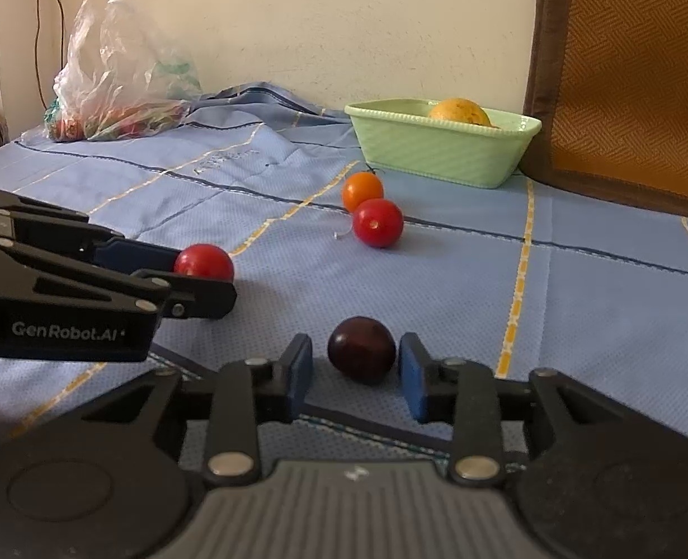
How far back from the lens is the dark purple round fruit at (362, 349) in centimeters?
I'd say 15 cm.

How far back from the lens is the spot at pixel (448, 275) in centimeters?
I'd say 21 cm.

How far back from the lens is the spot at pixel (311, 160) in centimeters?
I'd say 36 cm.

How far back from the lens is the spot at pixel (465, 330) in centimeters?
I'd say 18 cm.

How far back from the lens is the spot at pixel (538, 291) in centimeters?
I'd say 20 cm.

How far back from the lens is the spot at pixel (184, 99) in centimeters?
I'd say 51 cm.

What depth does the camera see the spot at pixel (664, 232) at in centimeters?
It's roughly 26 cm from the lens.

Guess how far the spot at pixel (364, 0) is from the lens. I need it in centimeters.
42 cm from the camera.

